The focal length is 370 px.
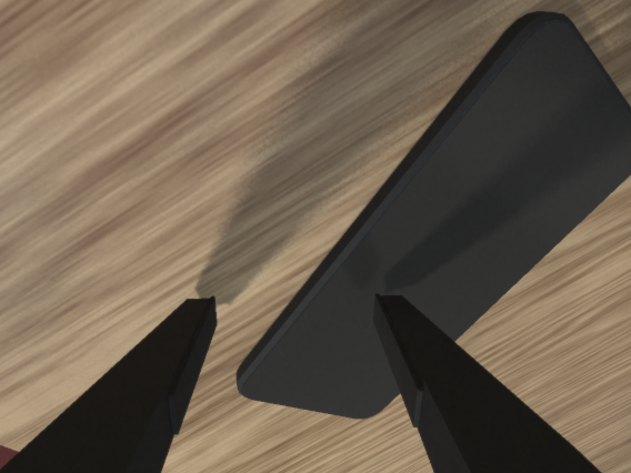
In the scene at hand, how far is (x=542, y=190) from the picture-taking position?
122 mm

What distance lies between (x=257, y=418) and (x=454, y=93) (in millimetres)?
150

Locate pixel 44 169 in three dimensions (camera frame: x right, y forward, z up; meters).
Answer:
(-0.064, 0.087, 0.016)

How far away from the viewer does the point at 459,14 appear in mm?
93

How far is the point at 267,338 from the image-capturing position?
0.133 meters

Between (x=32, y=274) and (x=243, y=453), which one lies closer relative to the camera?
(x=32, y=274)

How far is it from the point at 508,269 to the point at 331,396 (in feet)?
0.284

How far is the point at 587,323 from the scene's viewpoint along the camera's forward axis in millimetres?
195

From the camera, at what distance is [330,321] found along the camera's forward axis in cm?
13.1

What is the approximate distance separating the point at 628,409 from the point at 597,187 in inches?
9.75

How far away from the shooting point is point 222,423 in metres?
0.162

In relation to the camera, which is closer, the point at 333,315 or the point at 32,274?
the point at 32,274

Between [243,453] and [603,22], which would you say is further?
[243,453]

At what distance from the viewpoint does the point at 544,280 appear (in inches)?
6.48

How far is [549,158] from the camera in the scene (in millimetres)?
116

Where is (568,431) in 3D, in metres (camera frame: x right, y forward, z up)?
(0.181, 0.274, -0.140)

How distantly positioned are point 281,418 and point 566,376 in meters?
0.170
